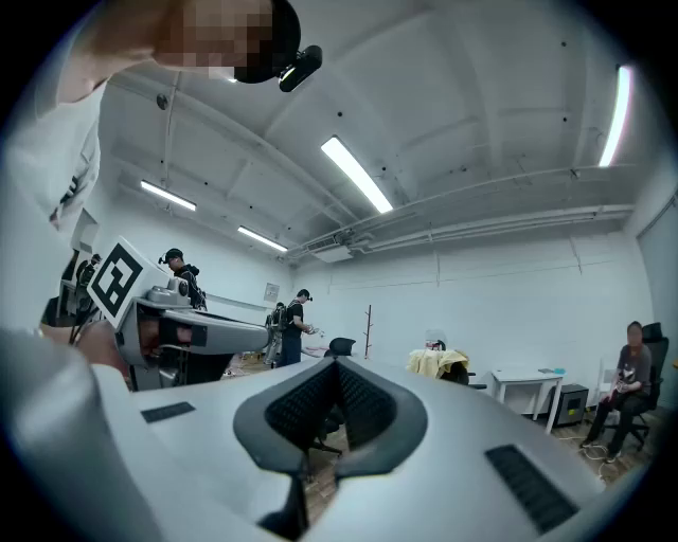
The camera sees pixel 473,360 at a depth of one hundred sixty-nine centimetres.
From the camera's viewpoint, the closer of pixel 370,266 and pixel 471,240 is pixel 471,240.
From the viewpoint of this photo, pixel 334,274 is four hundred seven centimetres away.
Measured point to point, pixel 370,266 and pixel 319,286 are one hundred fifty-eight centimetres apart.
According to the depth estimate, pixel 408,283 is two hundred seventy-four centimetres from the camera.
